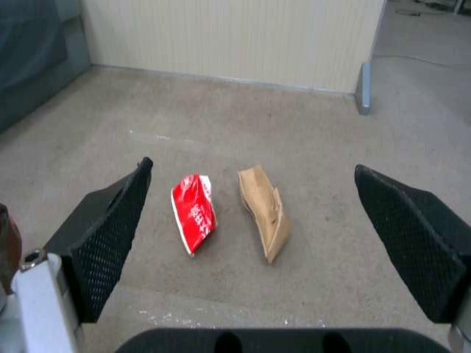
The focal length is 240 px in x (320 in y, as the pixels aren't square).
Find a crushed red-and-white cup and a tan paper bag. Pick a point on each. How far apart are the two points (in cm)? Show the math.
Crushed red-and-white cup: pixel (194, 213), depth ≈ 53.0 cm
Tan paper bag: pixel (264, 217), depth ≈ 53.2 cm
Gap in the image plane ≈ 15.5 cm
Depth gap = 53.2 − 53.0 = 0.2 cm
Total distance = √(gap in the image plane² + depth gap²) = √(15.5² + 0.2²) = 15.5 cm
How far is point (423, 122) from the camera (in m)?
0.917
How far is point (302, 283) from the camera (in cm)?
47.1
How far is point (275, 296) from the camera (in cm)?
45.2
